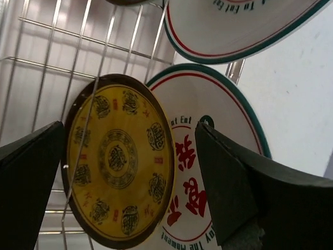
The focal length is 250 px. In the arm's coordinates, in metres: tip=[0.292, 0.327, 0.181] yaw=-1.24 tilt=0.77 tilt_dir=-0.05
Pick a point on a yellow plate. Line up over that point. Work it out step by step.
Yellow plate: pixel (117, 157)
Going straight down, the gripper lands at: (97, 98)
Offset right in the image ≈ 0.013 m
Offset up in the image ≈ -0.052 m
Image right, in the arm's axes = (cos(yaw), sin(yaw)) = (cos(-1.24), sin(-1.24)) = (0.325, -0.946)
Image up, in the arm's axes = (-sin(yaw), cos(yaw)) = (0.946, 0.325)
Move = offset right × image right + offset up × image up = 0.013 × (0.325, -0.946) + (-0.052) × (0.946, 0.325) = (-0.045, -0.029) m
Goal = tip + move = (0.292, 0.327) + (-0.045, -0.029) = (0.247, 0.298) m
Length of the move = √((-0.045)² + (-0.029)²) = 0.054 m
Lined up before the move (within 0.02 m)? 0.054 ≥ 0.02, so no
